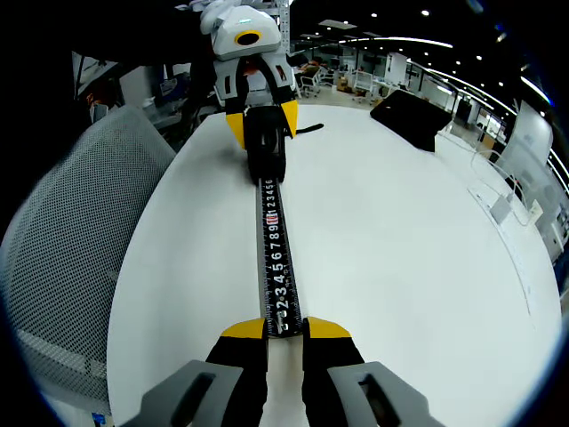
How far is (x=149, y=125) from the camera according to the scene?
0.260 m

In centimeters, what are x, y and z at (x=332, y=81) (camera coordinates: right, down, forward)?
(121.7, -375.4, 373.1)

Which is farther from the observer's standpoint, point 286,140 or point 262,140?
point 286,140

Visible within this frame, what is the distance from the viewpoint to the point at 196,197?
21.4 centimetres

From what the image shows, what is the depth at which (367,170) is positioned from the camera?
0.816ft

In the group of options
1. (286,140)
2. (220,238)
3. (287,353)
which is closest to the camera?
(287,353)

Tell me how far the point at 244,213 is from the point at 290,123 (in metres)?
0.125

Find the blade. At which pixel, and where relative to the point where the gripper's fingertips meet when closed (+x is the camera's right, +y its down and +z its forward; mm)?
(274, 258), offset (-13, -36, 22)

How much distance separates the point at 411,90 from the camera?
10.565ft

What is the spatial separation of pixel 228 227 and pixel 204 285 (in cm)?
6.4

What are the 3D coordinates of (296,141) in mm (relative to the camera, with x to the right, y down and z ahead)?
(18, -144, 301)

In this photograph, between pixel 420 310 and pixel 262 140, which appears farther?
pixel 262 140

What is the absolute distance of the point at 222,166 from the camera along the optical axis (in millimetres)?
257

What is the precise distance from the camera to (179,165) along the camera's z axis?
0.273 m

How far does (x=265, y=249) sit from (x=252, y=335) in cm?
8.2

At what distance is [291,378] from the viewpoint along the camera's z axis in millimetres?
97

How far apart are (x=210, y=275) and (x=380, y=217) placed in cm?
18.1

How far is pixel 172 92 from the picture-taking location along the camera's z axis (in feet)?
4.961
